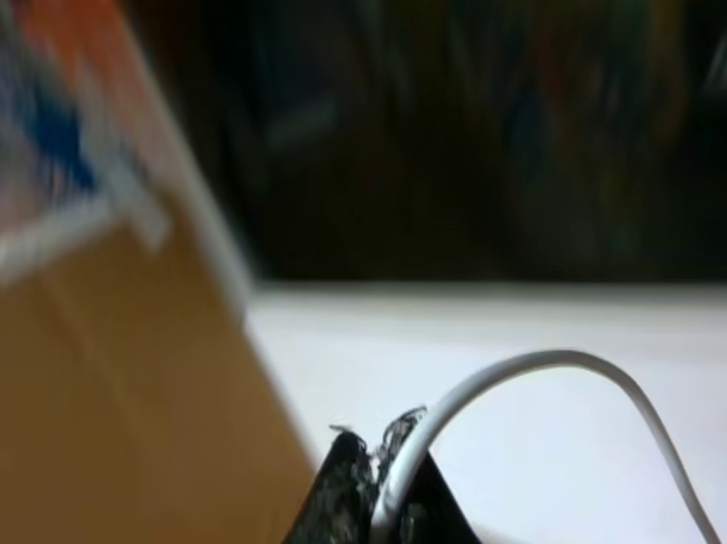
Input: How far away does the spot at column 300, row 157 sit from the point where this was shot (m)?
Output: Approx. 1.010 m
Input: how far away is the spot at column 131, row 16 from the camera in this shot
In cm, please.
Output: Approx. 82.8 cm
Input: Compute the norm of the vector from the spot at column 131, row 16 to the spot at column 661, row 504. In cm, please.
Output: Approx. 92.9 cm
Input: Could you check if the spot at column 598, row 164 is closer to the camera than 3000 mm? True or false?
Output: True
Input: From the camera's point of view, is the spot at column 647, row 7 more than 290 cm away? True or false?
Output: False
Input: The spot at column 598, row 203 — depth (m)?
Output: Approx. 1.624 m
